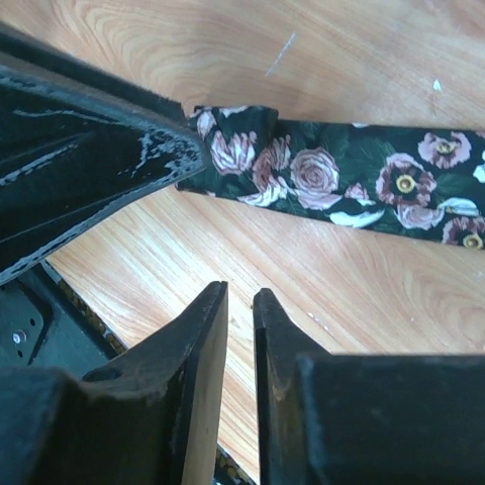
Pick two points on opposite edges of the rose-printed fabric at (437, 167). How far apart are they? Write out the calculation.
True size ≈ 4.4 cm
Opposite edges: (432, 239), (441, 129)
Size in pixels = sqrt((441 - 432)^2 + (239 - 129)^2) = 110 px
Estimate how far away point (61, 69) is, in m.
0.126
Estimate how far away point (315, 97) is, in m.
0.195
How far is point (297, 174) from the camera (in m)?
0.195
